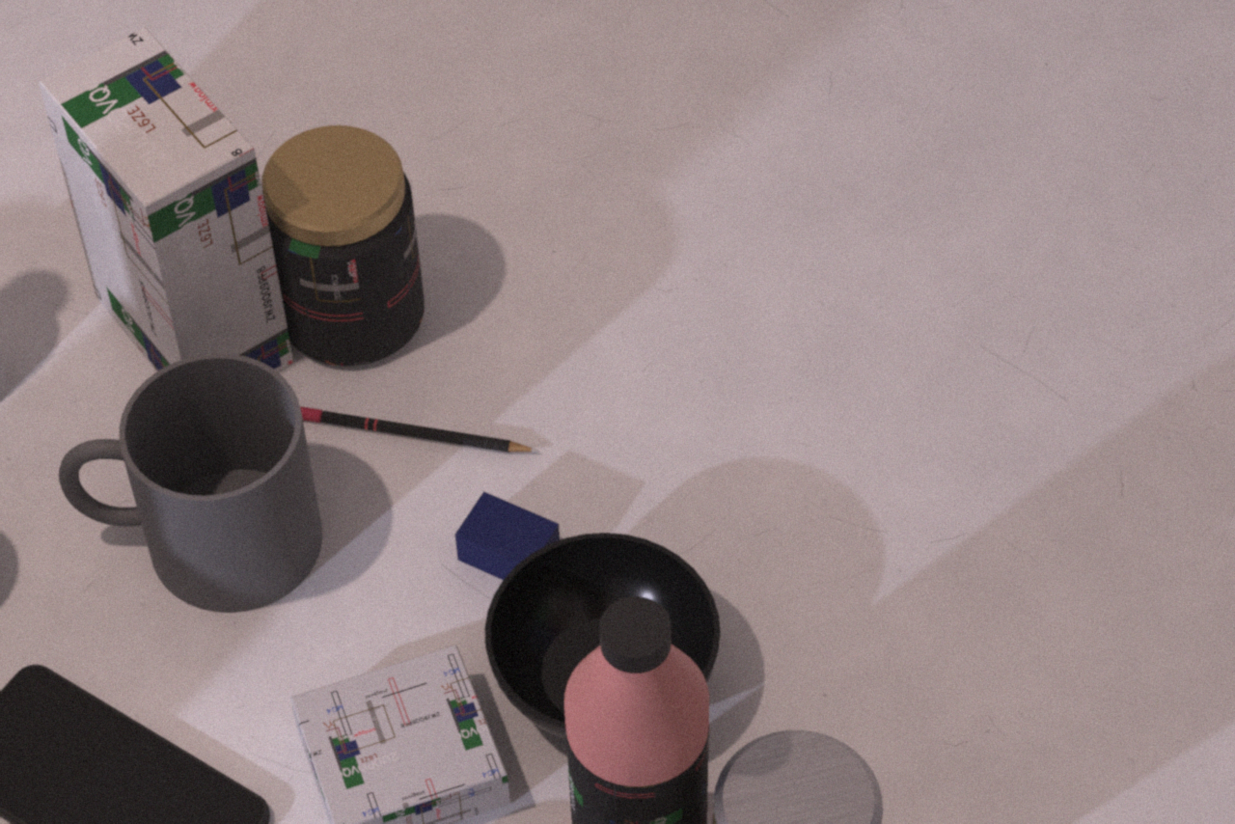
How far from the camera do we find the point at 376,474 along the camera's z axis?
1449 mm

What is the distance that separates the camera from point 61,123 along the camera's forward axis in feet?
4.553

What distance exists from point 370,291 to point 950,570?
332mm

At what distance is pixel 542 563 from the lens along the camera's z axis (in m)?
1.372

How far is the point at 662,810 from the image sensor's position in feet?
4.015

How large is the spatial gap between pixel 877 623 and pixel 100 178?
0.446 m

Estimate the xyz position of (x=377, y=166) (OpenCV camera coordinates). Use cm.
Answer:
(-12.3, -12.6, 142.2)

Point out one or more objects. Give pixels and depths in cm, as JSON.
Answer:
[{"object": "block", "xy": [502, 535], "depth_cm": 139.5}, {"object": "box", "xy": [402, 745], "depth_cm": 131.8}]

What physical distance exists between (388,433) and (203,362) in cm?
13.0

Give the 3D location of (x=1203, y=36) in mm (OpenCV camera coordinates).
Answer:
(343, -220, 1625)

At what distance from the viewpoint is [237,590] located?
138.3 centimetres

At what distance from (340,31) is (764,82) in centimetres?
25.3

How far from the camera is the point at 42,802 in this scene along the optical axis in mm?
1328

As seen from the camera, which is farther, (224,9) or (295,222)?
(224,9)

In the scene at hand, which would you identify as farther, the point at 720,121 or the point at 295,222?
the point at 720,121

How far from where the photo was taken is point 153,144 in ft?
4.447

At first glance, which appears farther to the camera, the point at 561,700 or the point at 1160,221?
the point at 1160,221

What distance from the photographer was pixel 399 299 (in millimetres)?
1460
